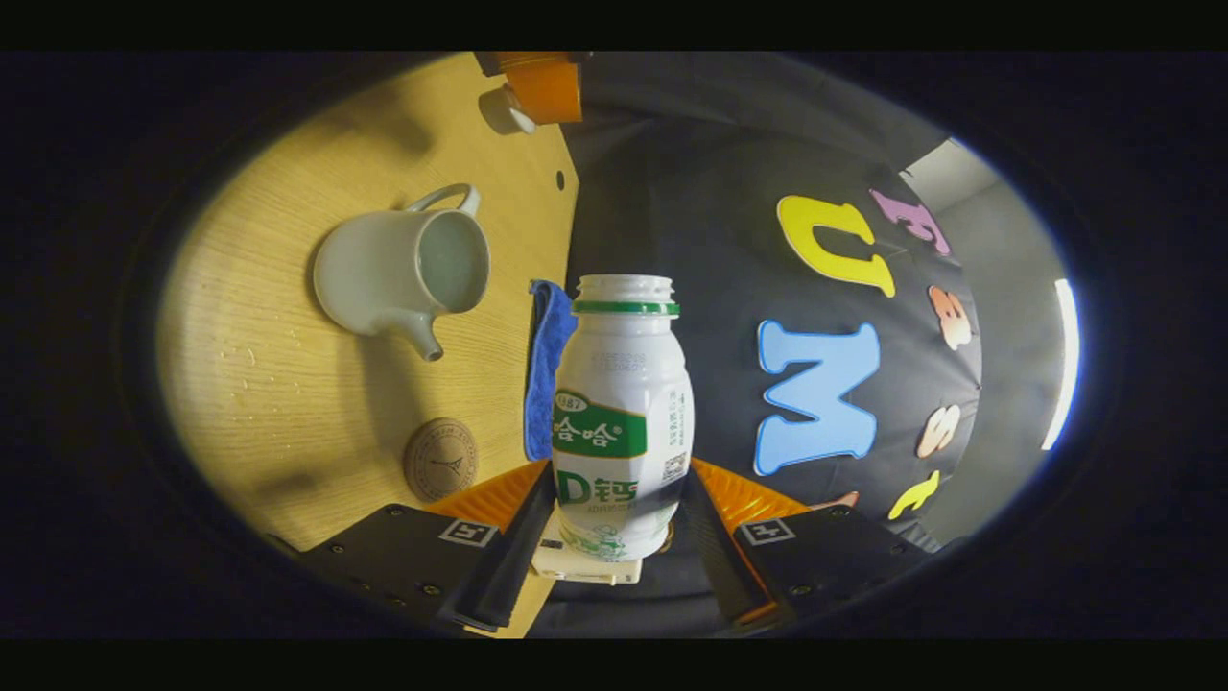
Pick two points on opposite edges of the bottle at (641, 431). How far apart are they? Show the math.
True size ≈ 5.4 cm
Edges: (553, 421), (693, 437)
Size in the image = √((693 − 553)² + (437 − 421)²) = 141 px
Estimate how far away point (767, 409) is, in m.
0.468
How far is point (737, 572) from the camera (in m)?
0.064
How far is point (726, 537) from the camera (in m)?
0.080
